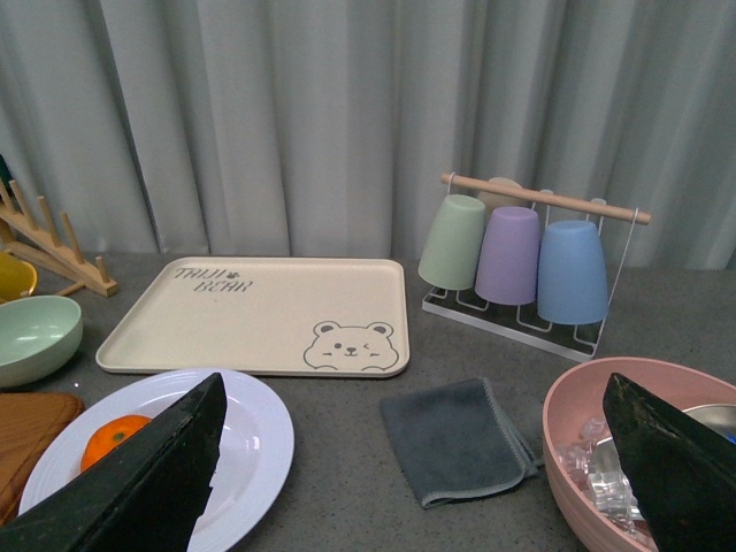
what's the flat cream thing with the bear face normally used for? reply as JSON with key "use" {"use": "carrying or serving food and drinks"}
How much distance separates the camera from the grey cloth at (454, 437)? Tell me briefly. 17.9 in.
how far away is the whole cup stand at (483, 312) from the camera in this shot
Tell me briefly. Looks like 25.4 in.
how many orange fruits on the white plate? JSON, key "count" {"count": 1}
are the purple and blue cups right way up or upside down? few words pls upside down
